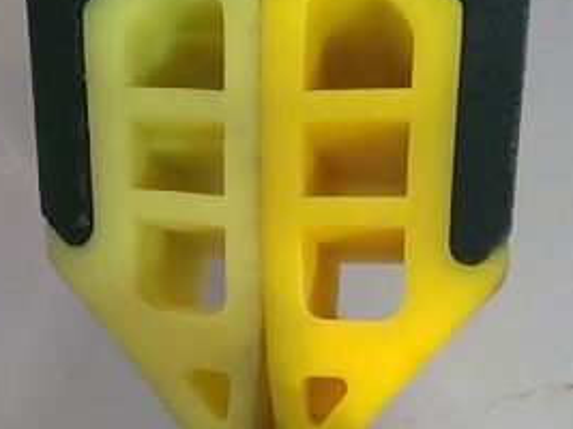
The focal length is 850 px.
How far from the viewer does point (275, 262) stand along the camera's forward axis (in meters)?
0.089

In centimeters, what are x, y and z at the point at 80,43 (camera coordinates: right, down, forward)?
(-2.2, -1.8, 8.9)

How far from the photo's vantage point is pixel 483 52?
0.082 meters

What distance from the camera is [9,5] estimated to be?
0.659m

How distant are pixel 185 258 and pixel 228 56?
0.083 feet

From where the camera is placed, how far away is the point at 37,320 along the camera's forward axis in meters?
0.361

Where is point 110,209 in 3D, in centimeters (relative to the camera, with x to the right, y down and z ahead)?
(-1.9, -0.1, 9.1)

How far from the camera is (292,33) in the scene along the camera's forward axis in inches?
3.31

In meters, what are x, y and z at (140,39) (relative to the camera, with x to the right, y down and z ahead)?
(-0.016, -0.019, 0.090)

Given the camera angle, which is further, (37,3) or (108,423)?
(108,423)

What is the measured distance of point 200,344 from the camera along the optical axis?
9.2 cm

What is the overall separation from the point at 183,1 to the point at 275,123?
0.053 feet

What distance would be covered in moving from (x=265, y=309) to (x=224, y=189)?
14 millimetres

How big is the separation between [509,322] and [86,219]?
0.212 m

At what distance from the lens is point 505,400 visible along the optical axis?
0.258 metres

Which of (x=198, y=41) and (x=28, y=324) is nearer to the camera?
(x=198, y=41)

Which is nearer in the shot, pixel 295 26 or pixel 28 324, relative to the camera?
pixel 295 26

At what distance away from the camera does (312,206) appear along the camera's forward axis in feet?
0.286

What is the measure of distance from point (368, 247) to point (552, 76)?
0.977ft

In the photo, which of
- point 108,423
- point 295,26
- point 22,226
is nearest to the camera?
point 295,26

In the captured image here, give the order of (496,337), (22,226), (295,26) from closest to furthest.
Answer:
(295,26) < (496,337) < (22,226)

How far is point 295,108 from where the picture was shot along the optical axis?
8.5 cm

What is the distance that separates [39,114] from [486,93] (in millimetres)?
47
